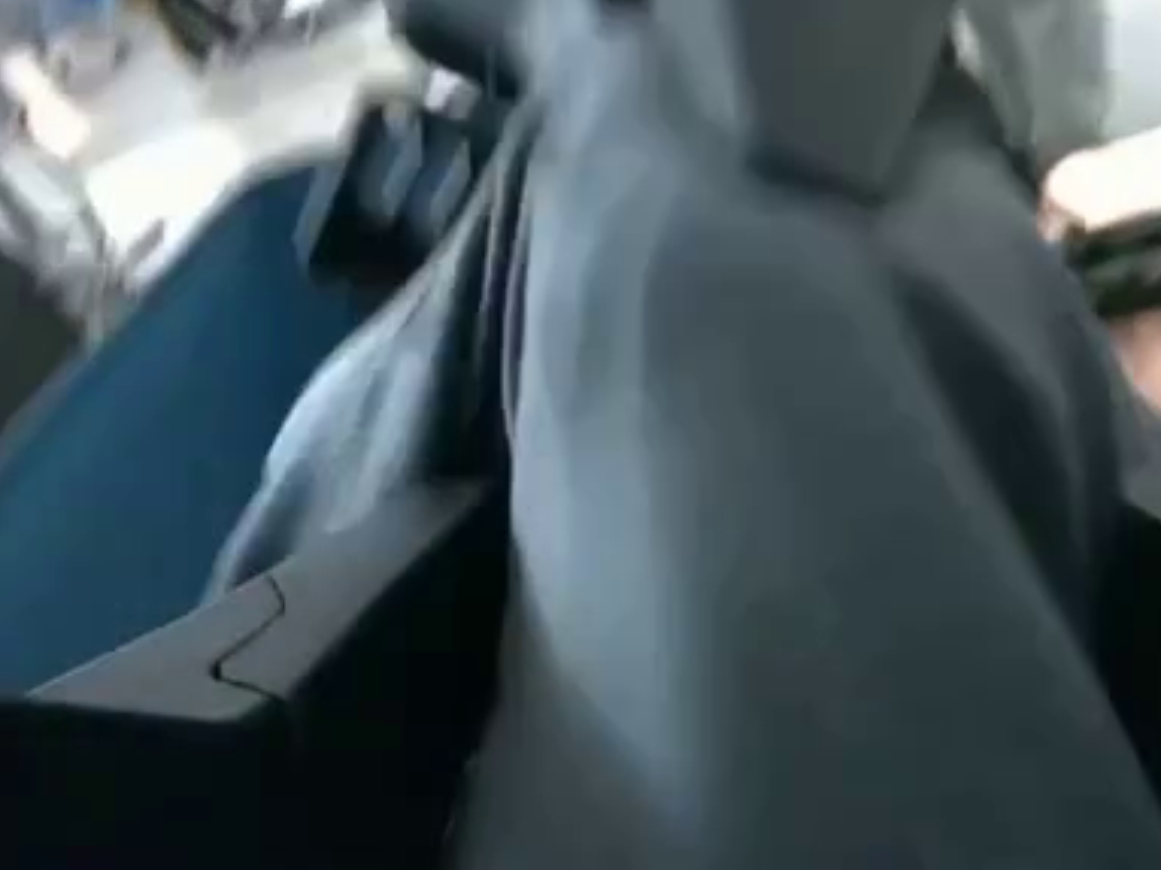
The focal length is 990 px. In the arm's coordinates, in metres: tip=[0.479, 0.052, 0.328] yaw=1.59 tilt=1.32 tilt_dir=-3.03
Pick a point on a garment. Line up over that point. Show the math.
Garment: pixel (786, 447)
Spot straight below the gripper: (795, 503)
Offset right in the picture ≈ 0.007 m
Offset up in the picture ≈ -0.027 m, ignoring height (the point only appears above the landing spot because of the viewpoint)
Picture right, in the arm's axes = (cos(yaw), sin(yaw)) = (cos(1.59), sin(1.59)) = (-0.019, 1.000)
Picture up, in the arm's axes = (-sin(yaw), cos(yaw)) = (-1.000, -0.019)
Move = offset right × picture right + offset up × picture up = 0.007 × (-0.019, 1.000) + (-0.027) × (-1.000, -0.019) = (0.027, 0.008) m
New position = tip + move = (0.479, 0.052) + (0.027, 0.008) = (0.506, 0.060) m
Length of the move = √(0.027² + 0.008²) = 0.028 m
Lined up already (within 0.02 m)? 0.028 ≥ 0.02, so no
